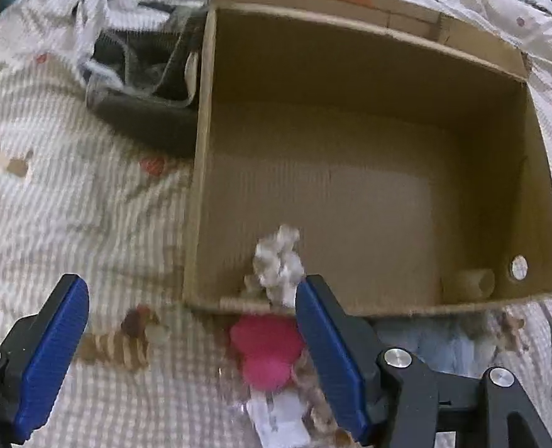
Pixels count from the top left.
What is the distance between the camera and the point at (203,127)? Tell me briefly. Estimated at 7.7 inches.
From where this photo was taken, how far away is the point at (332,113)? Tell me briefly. Approximately 13.3 inches.
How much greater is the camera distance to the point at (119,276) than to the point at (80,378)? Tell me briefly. Around 1.8 inches deeper.
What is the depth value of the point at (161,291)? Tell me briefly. 10.1 inches.
